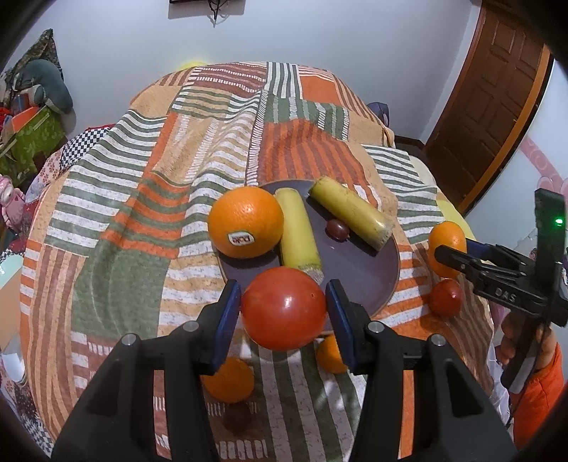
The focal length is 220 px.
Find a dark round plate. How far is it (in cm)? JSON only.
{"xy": [367, 273], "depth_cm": 21.5}
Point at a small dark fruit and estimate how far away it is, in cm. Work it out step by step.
Location: (336, 228)
Endpoints: (326, 222), (348, 237)
Apparent size = √((348 − 326)² + (237 − 222)²) = 27 px
True size ≈ 2.8 cm
Depth = focal length × true size ÷ apparent size = 220 × 2.8 ÷ 27 = 22.8 cm
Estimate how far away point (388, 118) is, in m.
1.271
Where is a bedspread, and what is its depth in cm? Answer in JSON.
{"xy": [119, 257], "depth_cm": 17.6}
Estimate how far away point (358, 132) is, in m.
0.464
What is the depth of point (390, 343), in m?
0.063
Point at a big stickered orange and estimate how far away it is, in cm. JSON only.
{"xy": [245, 222], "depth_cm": 16.3}
